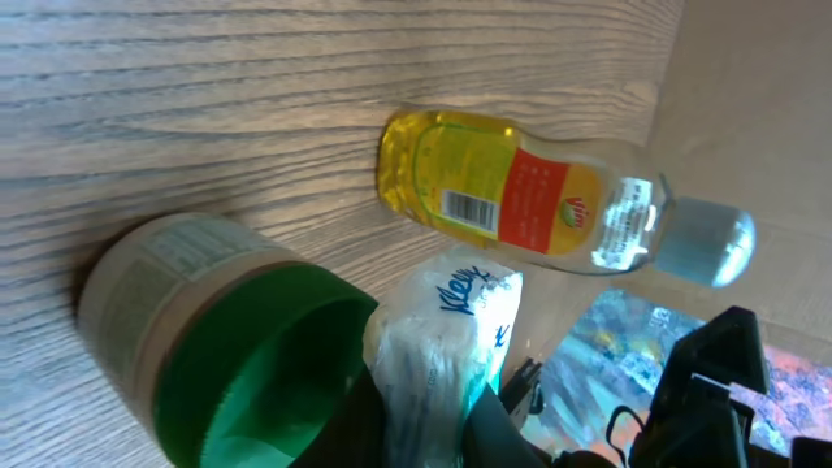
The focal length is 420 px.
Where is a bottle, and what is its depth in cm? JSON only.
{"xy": [567, 203], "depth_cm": 17.2}
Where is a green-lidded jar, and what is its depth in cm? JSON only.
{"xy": [221, 324], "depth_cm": 10.7}
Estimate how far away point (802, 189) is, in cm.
67.7
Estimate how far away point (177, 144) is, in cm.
14.7
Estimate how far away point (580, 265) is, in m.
0.18
